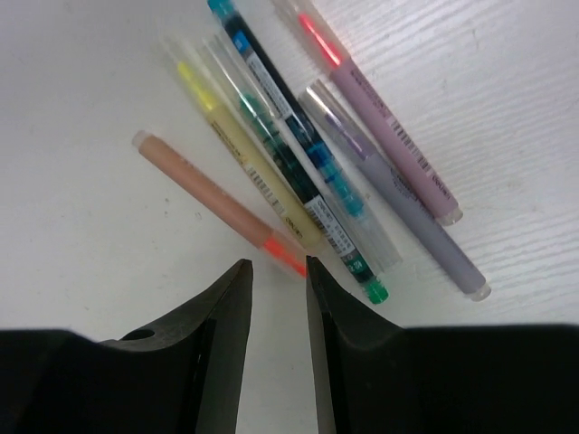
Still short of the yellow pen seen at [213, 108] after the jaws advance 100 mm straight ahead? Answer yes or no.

No

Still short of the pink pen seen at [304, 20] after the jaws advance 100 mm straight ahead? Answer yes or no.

No

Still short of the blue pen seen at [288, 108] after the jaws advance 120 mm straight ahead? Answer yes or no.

No

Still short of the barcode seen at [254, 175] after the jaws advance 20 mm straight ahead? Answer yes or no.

Yes

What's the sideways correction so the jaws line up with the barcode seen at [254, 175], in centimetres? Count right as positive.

-1.2

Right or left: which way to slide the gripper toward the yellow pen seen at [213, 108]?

left

